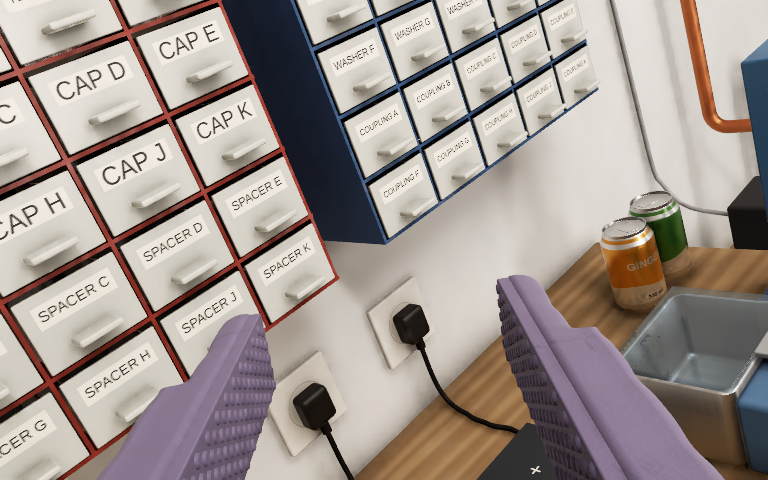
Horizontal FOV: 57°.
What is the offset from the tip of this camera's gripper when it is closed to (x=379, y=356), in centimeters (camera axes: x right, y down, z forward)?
(-0.5, 11.2, 63.4)

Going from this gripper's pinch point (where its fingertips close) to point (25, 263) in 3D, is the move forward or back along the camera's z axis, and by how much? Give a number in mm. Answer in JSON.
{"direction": "forward", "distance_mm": 240}

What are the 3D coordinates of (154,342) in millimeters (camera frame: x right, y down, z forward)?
(-166, 74, 508)

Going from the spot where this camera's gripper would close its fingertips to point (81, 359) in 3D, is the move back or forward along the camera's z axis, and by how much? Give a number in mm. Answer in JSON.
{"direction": "forward", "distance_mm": 272}

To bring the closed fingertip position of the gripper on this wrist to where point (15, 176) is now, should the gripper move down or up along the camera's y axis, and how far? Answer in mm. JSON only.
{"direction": "up", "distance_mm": 68}

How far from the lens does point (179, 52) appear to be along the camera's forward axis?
1.678 feet

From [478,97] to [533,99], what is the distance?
0.304 ft

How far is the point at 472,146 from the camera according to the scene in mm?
725

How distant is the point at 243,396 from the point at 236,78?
0.415m

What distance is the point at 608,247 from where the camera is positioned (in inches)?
34.78

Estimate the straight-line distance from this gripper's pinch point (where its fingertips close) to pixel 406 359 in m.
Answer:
0.675

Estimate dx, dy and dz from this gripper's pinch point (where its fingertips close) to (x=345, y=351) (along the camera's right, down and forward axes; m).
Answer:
(-0.044, 0.101, 0.600)

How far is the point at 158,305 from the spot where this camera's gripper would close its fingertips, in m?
0.345

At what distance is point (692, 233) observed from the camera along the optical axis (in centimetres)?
136.2

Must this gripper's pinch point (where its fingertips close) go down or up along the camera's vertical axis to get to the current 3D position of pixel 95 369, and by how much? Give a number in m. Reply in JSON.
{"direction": "down", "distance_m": 0.061}

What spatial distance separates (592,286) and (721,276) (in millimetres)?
170

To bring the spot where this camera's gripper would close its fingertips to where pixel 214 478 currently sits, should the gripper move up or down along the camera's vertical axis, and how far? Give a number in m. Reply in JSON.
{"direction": "down", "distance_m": 0.021}

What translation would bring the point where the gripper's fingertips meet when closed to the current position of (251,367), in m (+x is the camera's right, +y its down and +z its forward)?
(-0.034, 0.006, -0.025)

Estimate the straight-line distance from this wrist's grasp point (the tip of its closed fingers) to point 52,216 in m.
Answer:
0.335

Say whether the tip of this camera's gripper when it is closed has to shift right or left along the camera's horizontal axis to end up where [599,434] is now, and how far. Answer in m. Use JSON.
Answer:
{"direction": "right", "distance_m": 0.036}
